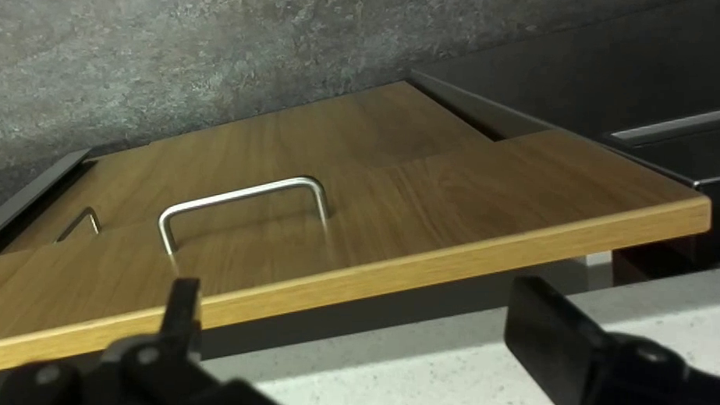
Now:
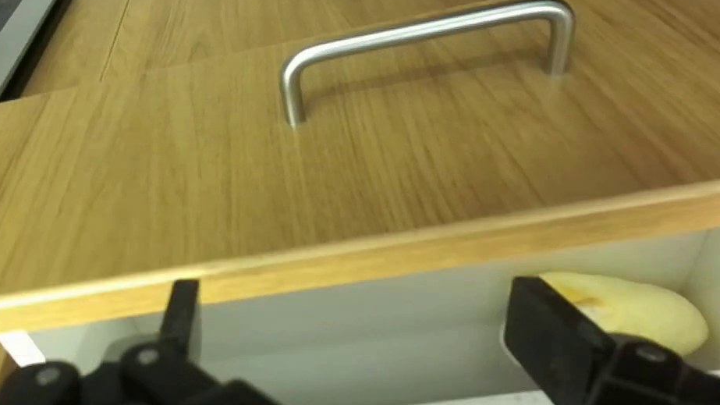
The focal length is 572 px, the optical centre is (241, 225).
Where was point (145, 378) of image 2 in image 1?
on the gripper
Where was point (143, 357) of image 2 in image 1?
on the gripper
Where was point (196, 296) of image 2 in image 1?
on the gripper
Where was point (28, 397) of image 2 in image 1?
on the gripper
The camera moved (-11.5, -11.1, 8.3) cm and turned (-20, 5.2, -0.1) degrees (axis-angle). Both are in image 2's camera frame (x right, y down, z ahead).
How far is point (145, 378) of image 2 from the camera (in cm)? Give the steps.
In image 1: it moves with the camera, so can't triangulate
Depth ~ 10.8 cm
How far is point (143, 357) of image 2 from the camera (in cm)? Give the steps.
In image 1: it moves with the camera, so can't triangulate
Depth ~ 11.5 cm
